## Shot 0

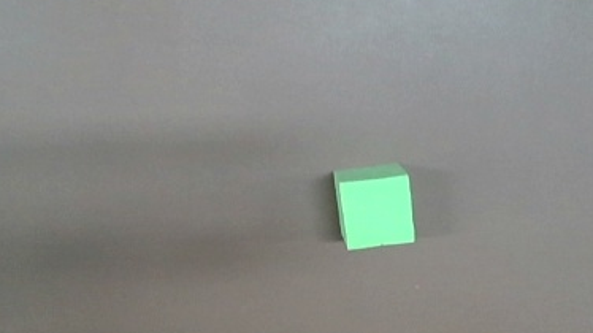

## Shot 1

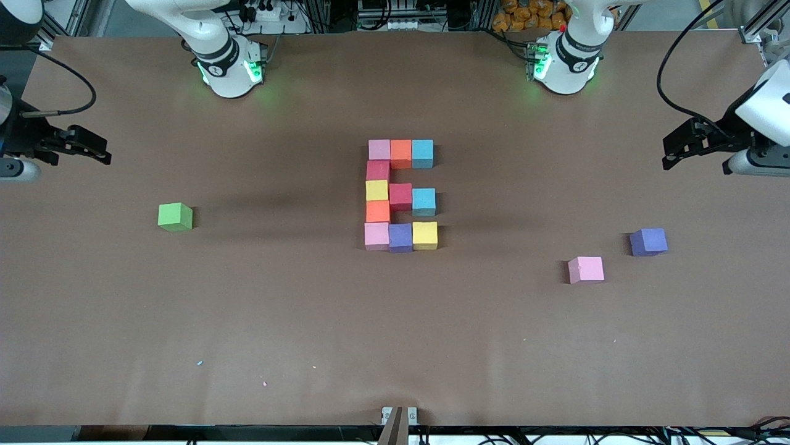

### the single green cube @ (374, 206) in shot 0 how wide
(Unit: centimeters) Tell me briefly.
It measures about 6.3 cm.

